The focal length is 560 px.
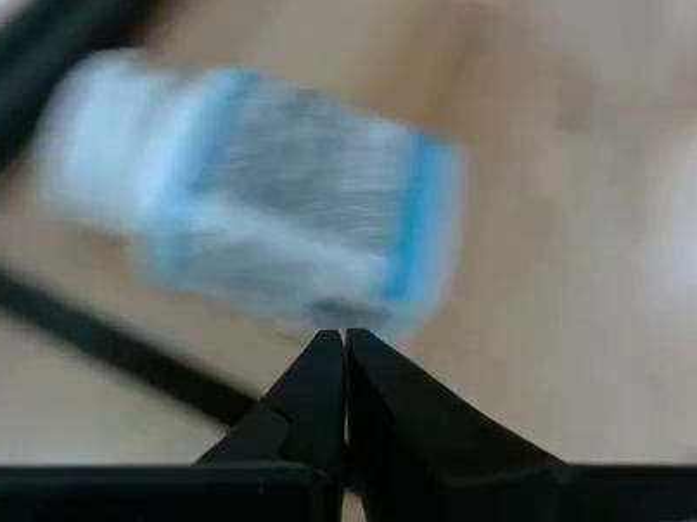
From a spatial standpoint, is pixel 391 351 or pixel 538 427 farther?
pixel 538 427

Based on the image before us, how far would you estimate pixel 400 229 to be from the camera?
0.117m

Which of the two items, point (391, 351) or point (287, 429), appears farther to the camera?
point (391, 351)

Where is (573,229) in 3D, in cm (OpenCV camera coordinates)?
(7.1, -1.0, 18.7)

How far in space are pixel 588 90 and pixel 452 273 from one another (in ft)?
0.374

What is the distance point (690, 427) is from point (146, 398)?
0.146 meters

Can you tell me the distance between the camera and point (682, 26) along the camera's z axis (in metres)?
0.273

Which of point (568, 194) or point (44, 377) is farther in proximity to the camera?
point (568, 194)

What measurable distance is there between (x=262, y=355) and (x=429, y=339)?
4.5 centimetres

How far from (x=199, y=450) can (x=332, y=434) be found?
65 mm

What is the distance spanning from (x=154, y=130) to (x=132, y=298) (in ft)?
0.137

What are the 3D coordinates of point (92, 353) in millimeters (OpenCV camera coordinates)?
(-58, 21, 121)

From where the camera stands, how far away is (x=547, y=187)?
0.633 feet

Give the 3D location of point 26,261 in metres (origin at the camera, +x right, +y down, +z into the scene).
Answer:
(-0.077, 0.000, 0.126)

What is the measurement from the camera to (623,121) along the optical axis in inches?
8.80

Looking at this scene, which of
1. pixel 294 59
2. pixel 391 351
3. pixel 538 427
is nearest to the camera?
pixel 391 351

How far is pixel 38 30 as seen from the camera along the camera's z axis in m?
0.138

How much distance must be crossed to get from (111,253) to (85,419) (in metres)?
0.041

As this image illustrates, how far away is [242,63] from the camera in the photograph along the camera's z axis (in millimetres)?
178

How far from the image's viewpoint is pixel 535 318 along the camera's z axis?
0.541 feet

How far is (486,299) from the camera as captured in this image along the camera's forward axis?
0.534 feet

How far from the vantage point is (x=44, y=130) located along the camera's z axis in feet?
0.469

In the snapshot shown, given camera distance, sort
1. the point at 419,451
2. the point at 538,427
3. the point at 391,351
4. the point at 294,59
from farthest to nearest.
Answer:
the point at 294,59 → the point at 538,427 → the point at 391,351 → the point at 419,451
